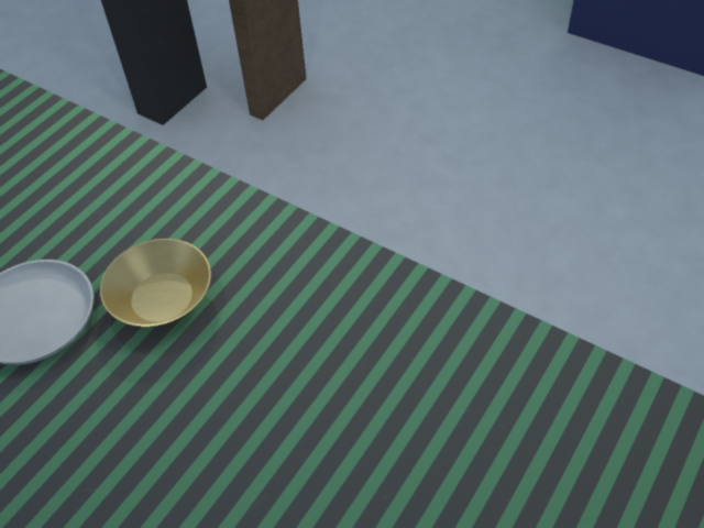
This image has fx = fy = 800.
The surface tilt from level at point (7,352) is 2°.
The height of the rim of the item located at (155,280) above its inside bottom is 4 cm.
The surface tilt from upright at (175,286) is 90°.
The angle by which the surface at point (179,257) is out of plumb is 40°.
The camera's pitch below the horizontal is 51°.
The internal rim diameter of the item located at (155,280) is 15 cm.
